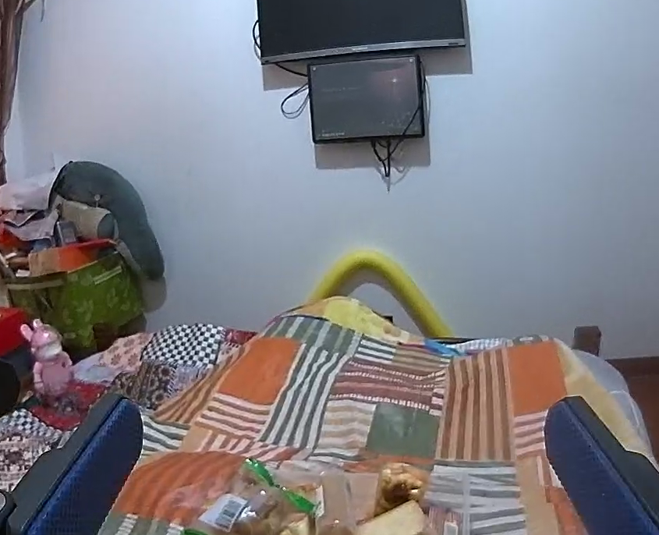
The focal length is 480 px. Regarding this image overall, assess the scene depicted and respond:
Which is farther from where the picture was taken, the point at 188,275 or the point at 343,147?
the point at 188,275

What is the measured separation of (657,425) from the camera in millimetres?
1345

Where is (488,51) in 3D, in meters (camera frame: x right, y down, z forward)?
(0.556, -0.760, 1.509)

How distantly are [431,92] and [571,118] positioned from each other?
51.5 centimetres

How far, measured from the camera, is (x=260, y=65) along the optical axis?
5.561 feet

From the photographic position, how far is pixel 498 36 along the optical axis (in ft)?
4.87

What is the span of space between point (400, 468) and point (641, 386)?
1.67 m

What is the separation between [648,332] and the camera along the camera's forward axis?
1644 millimetres

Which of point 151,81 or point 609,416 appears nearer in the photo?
point 609,416

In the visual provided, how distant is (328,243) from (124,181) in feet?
2.91

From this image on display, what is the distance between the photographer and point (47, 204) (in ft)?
5.75

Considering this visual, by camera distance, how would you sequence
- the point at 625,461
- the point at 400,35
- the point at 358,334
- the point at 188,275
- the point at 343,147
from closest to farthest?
the point at 625,461
the point at 358,334
the point at 400,35
the point at 343,147
the point at 188,275

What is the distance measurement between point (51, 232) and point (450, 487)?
69.26 inches

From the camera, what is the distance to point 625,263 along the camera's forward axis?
159.4 centimetres

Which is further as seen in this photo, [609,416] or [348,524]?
[609,416]

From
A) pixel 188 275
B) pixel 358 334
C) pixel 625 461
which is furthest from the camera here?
pixel 188 275

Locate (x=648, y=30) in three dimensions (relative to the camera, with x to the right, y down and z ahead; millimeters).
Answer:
(1175, -882, 1336)

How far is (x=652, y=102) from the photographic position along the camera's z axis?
4.622ft

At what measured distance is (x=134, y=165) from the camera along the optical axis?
190.2 centimetres

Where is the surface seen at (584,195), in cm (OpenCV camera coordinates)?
(92.6, -26.4, 156.6)

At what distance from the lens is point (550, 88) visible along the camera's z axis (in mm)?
1495

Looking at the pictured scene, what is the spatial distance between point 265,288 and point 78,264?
29.57 inches

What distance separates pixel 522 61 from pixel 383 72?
501 mm
